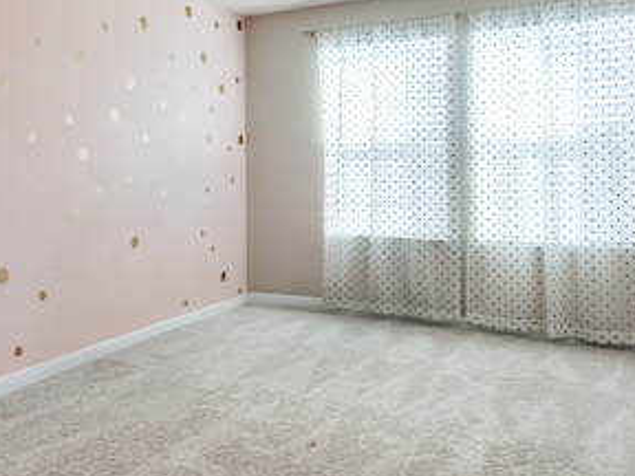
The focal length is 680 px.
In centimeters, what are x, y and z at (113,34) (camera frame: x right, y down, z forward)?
(-118, -118, 369)

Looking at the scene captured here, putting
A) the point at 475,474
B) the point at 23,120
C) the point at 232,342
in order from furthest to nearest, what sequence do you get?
the point at 232,342, the point at 23,120, the point at 475,474

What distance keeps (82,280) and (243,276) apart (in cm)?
189

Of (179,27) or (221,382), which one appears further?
(179,27)

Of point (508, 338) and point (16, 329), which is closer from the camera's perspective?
point (16, 329)

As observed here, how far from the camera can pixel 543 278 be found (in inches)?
179

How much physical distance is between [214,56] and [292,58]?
0.61 m

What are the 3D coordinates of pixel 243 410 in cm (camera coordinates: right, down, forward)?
(-34, 74, 306)

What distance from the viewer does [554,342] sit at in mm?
4522

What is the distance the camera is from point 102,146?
3643mm

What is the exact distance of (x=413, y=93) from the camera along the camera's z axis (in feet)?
15.4

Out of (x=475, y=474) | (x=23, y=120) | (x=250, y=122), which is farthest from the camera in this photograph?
(x=250, y=122)

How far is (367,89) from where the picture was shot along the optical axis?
479 cm

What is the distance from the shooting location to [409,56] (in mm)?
4662

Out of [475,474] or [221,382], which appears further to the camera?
[221,382]

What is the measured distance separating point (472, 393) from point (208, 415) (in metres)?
1.27

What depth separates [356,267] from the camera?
196 inches

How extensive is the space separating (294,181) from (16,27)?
257 cm

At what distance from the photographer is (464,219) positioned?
15.4 feet

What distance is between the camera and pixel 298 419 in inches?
118

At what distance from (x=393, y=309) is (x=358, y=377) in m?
1.36

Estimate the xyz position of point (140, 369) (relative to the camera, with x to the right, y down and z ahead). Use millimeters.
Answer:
(-944, 689, 3553)

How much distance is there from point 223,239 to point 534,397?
7.69 ft
